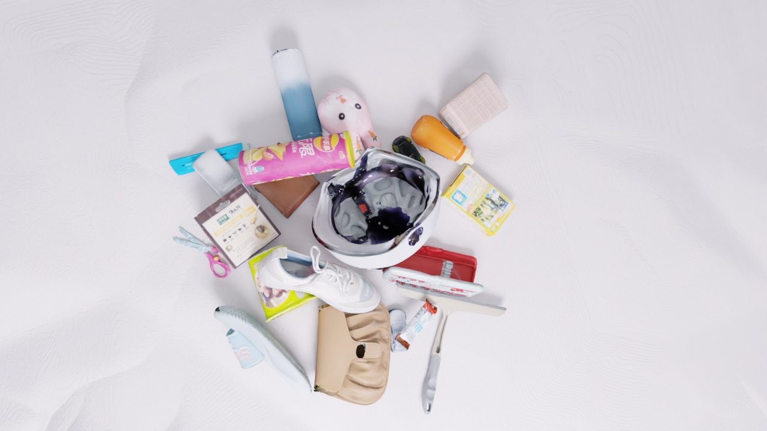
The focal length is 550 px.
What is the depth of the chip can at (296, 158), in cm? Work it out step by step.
Opposite edges: (239, 168), (353, 148)
Physical span across the view ≈ 22.0 cm
Span in the image = √((353 − 239)² + (168 − 148)²) = 116 px
Depth = focal length × physical span ÷ span in the image = 550 × 22.0 ÷ 116 = 104.3 cm
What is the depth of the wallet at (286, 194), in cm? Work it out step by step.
Opposite edges: (312, 175), (279, 211)
Physical span across the view ≈ 9.9 cm
Span in the image = √((312 − 279)² + (211 − 175)²) = 49 px
Depth = focal length × physical span ÷ span in the image = 550 × 9.9 ÷ 49 = 111.1 cm
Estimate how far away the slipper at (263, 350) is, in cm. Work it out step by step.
Opposite edges: (216, 307), (310, 393)
Physical span across the view ≈ 24.2 cm
Span in the image = √((310 − 216)² + (393 − 307)²) = 127 px
Depth = focal length × physical span ÷ span in the image = 550 × 24.2 ÷ 127 = 104.8 cm
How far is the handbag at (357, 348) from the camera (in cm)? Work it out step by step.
Opposite edges: (354, 313), (354, 403)
Physical span across the view ≈ 17.6 cm
Span in the image = 403 − 313 = 90 px
Depth = focal length × physical span ÷ span in the image = 550 × 17.6 ÷ 90 = 107.6 cm
